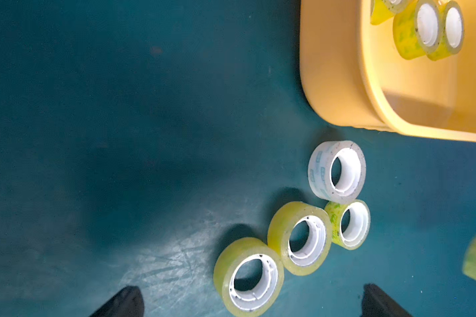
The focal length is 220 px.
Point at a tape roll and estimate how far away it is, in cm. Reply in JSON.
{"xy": [246, 303], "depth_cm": 14.3}
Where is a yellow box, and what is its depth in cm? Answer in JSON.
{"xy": [460, 97], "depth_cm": 24.0}
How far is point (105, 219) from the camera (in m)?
0.116
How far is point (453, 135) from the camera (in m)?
0.145
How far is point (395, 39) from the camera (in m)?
0.202
